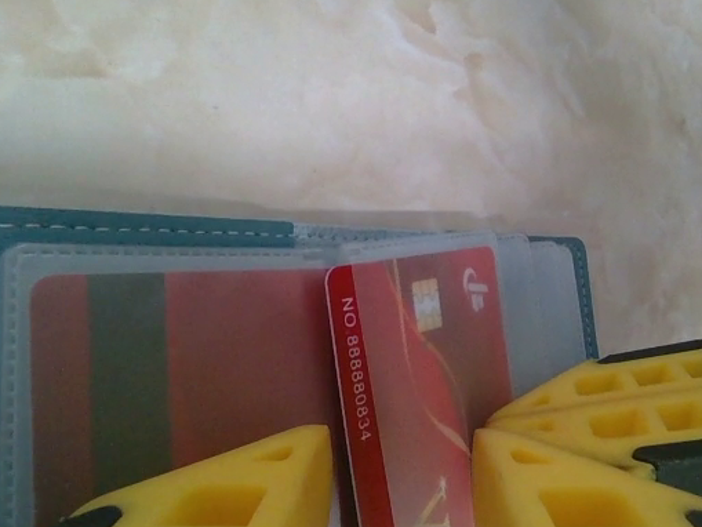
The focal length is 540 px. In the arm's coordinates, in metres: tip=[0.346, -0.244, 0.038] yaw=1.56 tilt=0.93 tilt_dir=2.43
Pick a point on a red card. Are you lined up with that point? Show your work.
Red card: pixel (414, 351)
Spot straight below the gripper: (362, 447)
Offset right in the picture ≈ 0.013 m
Offset up in the picture ≈ 0.018 m
Picture right, in the arm's axes = (cos(yaw), sin(yaw)) = (cos(1.56), sin(1.56)) = (0.011, 1.000)
Picture up, in the arm's axes = (-sin(yaw), cos(yaw)) = (-1.000, 0.011)
Move = offset right × picture right + offset up × picture up = 0.013 × (0.011, 1.000) + 0.018 × (-1.000, 0.011) = (-0.018, 0.013) m
Target = tip + move = (0.346, -0.244) + (-0.018, 0.013) = (0.328, -0.231) m
Length of the move = √((-0.018)² + 0.013²) = 0.022 m
Lined up (within 0.02 m)? 0.022 ≥ 0.02, so no
